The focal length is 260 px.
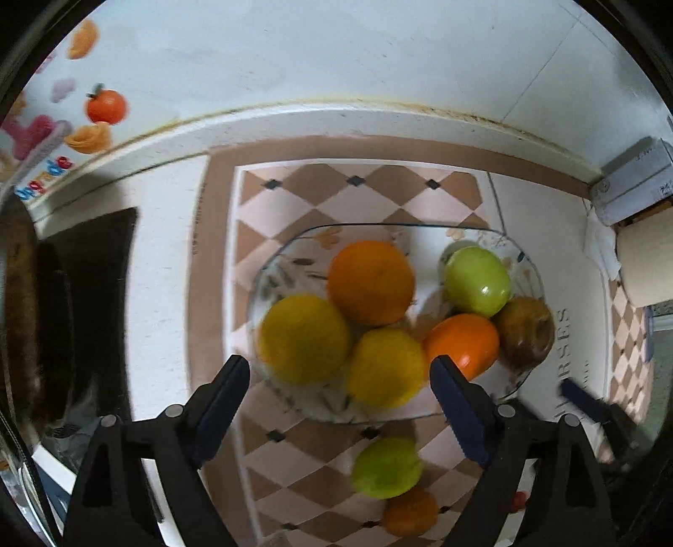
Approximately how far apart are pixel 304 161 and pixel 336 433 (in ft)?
0.861

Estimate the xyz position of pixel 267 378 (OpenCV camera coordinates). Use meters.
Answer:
(-0.053, 0.069, 0.179)

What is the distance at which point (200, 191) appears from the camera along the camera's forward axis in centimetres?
23.3

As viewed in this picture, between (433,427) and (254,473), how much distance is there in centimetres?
17.4

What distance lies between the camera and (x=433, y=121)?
0.222 meters

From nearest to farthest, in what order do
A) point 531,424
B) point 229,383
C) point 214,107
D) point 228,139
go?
point 531,424
point 229,383
point 214,107
point 228,139

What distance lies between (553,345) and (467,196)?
0.204 m

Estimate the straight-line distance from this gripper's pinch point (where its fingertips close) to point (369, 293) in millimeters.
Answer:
51

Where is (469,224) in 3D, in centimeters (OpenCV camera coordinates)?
(13.7, -6.4, 23.8)

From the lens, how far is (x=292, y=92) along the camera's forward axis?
0.195m

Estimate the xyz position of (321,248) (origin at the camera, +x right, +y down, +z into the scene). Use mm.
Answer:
(-14, -31, 209)

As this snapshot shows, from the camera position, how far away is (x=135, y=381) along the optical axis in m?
0.196

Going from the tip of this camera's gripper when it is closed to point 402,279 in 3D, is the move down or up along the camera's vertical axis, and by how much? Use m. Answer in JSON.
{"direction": "up", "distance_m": 0.039}

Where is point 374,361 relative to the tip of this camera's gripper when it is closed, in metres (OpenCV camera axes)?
(0.023, 0.012, 0.024)

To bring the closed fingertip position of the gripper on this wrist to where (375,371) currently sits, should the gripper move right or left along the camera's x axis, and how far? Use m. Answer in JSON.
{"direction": "right", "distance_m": 0.023}

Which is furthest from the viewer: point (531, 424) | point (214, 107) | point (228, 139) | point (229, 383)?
point (228, 139)

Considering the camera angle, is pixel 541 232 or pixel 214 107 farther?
pixel 541 232

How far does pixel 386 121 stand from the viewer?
0.227 metres

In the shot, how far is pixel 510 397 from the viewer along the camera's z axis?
208mm

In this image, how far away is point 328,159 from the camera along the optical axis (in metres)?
0.244

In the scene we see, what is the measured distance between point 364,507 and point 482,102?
43.5 cm

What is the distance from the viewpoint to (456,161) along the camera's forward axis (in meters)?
0.251

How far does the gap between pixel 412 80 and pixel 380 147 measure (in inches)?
3.38

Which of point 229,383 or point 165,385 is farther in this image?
point 165,385

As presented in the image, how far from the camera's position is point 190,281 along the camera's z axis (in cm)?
21.7

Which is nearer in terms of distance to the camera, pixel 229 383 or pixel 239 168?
pixel 229 383

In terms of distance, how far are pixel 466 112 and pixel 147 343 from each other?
1.373 ft
